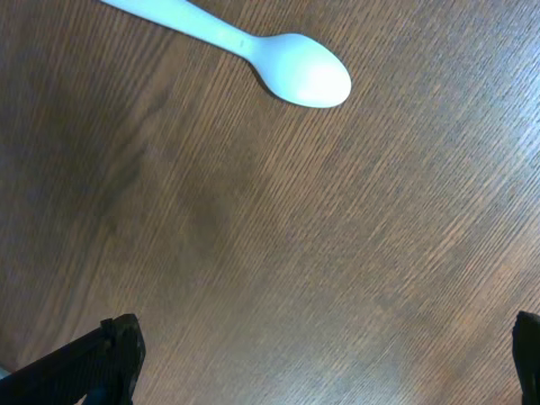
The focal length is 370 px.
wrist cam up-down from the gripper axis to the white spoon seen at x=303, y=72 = 5.3 centimetres up.
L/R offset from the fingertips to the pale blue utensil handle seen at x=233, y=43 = 4.6 centimetres to the left.
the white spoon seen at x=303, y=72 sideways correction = 0.9 centimetres to the left.
